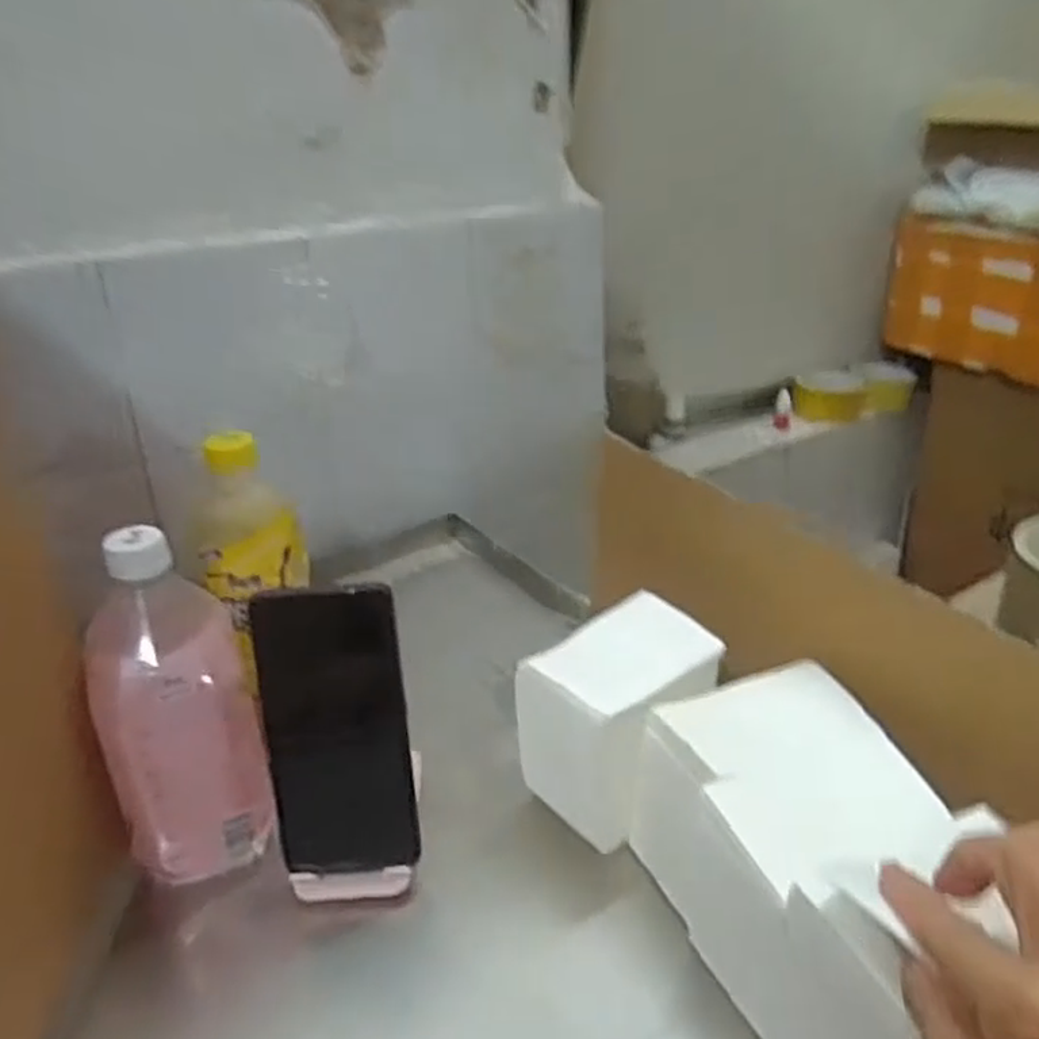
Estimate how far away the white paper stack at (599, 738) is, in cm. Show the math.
Edges: (667, 602), (549, 808)
Real span across the view ~ 14.1 cm
Span in pixels = sqrt((667 - 549)**2 + (808 - 602)**2) = 237 px
Focal length ~ 890 px
Distance from the camera = focal length * real span / span in pixels = 890 * 14.1 / 237 = 52.9 cm
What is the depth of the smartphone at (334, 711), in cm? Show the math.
Edges: (319, 589), (354, 872)
Real span across the view ~ 15.3 cm
Span in pixels = sqrt((354 - 319)**2 + (872 - 589)**2) = 285 px
Distance from the camera = focal length * real span / span in pixels = 890 * 15.3 / 285 = 47.8 cm
